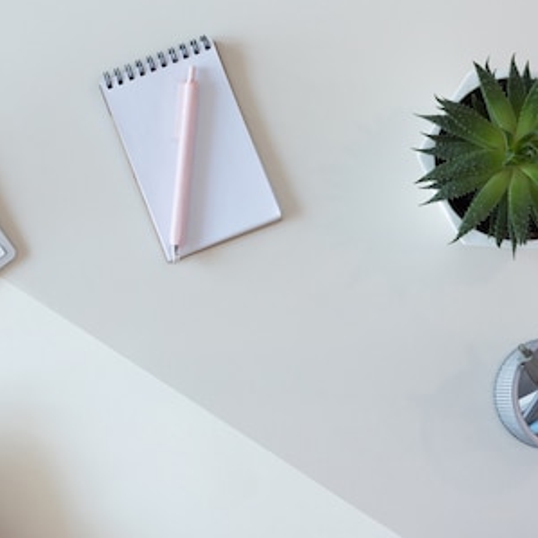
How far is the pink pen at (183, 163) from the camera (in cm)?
93.5
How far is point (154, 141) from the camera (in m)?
0.95
